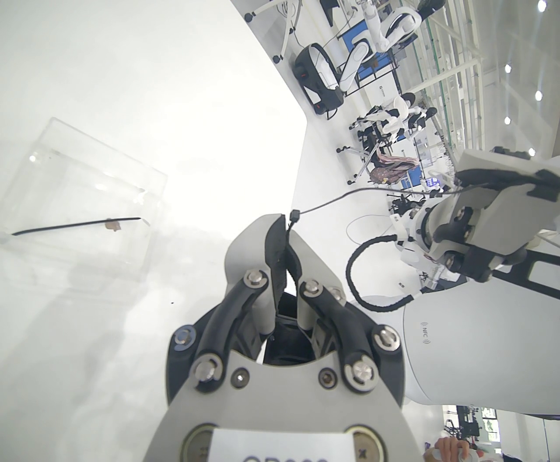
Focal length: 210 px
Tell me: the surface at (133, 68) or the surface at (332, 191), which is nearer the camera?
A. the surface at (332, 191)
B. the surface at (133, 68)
B
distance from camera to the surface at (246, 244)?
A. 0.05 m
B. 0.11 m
B
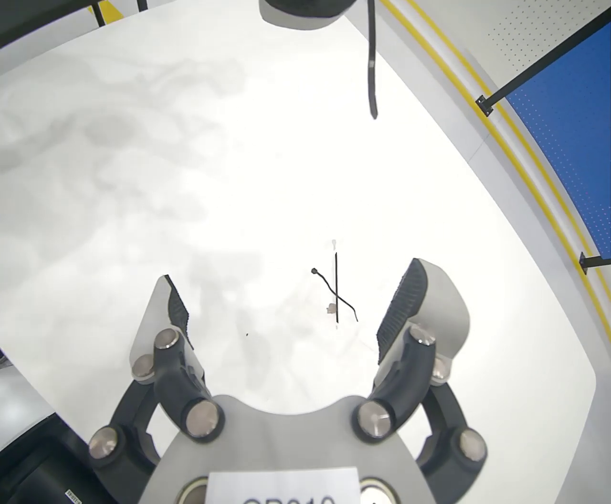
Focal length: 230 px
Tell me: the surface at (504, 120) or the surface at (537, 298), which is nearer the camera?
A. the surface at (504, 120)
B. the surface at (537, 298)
B
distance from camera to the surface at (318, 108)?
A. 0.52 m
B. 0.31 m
B
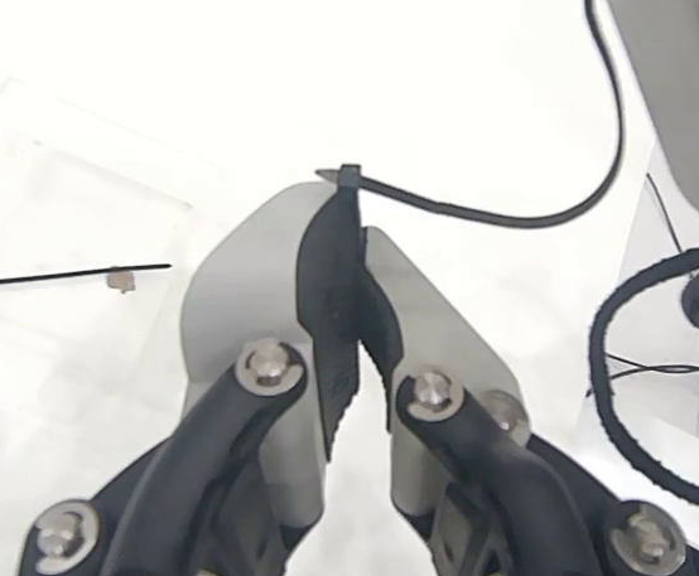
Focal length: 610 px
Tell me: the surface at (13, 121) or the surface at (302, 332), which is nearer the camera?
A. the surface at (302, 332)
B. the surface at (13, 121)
A
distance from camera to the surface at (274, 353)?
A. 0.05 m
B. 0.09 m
B
